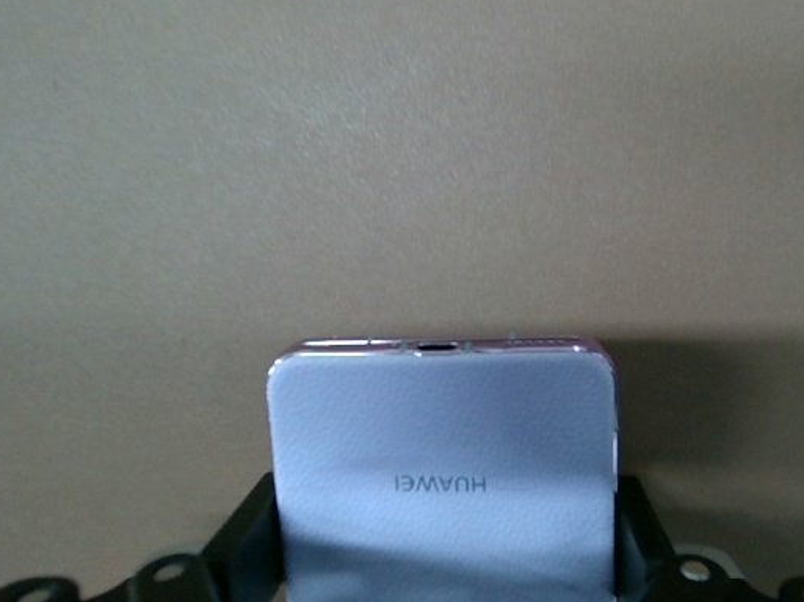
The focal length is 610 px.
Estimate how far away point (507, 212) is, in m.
0.148
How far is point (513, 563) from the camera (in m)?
0.128
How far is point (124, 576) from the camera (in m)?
0.157
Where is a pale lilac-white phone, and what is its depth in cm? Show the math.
Position in the image: (447, 466)
Edges: (276, 485), (615, 485)
Size in pixels = 615 - 276 = 339 px
Actual size: about 7.1 cm
Distance = focal length * actual size / size in pixels = 610 * 7.1 / 339 = 12.8 cm
